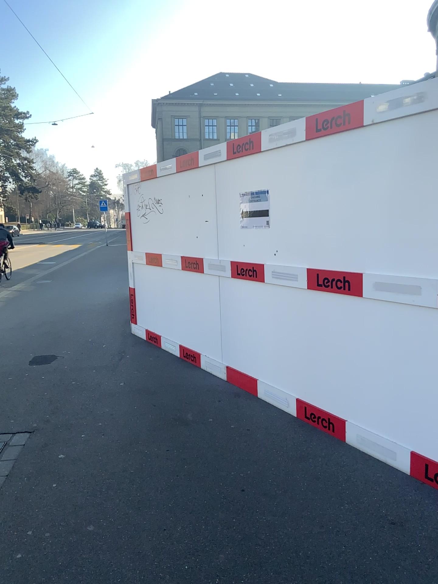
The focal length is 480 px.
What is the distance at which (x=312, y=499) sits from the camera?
8.43 ft

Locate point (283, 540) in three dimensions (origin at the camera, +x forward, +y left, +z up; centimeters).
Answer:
(224, -30, -118)

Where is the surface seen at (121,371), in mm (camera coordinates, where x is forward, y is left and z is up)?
(4891, 981, -872)

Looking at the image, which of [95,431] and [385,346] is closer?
[385,346]

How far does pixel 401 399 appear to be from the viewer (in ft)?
9.17

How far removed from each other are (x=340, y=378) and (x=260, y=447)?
0.69m

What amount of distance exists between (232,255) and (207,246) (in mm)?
441

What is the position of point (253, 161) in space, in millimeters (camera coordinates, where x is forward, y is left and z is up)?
(3799, -276, 970)

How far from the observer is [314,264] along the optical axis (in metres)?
3.30

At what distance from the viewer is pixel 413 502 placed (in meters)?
2.49

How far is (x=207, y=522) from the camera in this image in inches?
95.0

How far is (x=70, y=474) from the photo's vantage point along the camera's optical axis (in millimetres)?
2939

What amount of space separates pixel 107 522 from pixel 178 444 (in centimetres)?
88

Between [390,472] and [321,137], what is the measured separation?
2080 millimetres

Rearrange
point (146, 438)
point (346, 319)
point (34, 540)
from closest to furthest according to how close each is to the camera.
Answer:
1. point (34, 540)
2. point (346, 319)
3. point (146, 438)

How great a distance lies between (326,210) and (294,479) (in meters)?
1.67

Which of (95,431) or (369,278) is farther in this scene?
(95,431)

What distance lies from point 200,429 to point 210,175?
2227 mm

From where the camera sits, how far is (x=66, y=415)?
12.5 ft

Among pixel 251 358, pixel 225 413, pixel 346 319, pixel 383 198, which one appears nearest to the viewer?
pixel 383 198

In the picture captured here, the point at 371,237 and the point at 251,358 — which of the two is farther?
the point at 251,358

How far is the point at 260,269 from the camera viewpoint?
3869 millimetres

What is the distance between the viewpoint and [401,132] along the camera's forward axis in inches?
103
